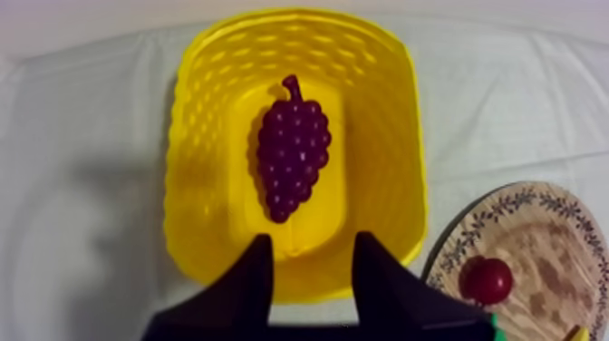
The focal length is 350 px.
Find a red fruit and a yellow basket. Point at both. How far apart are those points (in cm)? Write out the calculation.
Red fruit: pixel (487, 282), depth ~ 30.9 cm
Yellow basket: pixel (347, 59), depth ~ 32.9 cm
Offset in the image plane ~ 26.5 cm
Depth offset = 32.9 - 30.9 = 2.0 cm
Total distance = sqrt(offset in the image plane**2 + depth offset**2) = sqrt(26.5**2 + 2.0**2) = 26.6 cm
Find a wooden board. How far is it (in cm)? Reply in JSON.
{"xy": [529, 227], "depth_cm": 36.0}
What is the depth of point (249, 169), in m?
0.36
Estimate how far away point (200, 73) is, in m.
0.29
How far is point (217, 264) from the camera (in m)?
0.26
